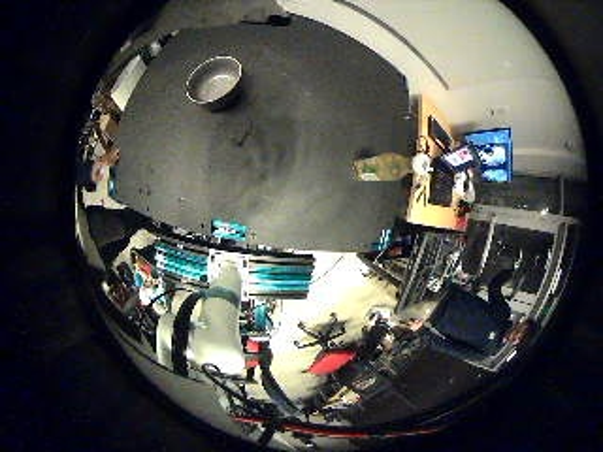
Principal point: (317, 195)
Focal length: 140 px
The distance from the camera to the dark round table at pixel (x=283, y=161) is 36.7 centimetres.
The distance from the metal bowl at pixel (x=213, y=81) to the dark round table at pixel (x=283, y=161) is 32.1 centimetres.
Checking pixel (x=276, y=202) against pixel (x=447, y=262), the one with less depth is pixel (x=276, y=202).
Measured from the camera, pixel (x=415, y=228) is 113.4 centimetres away.
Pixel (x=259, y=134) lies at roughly 34.0 centimetres from the camera.
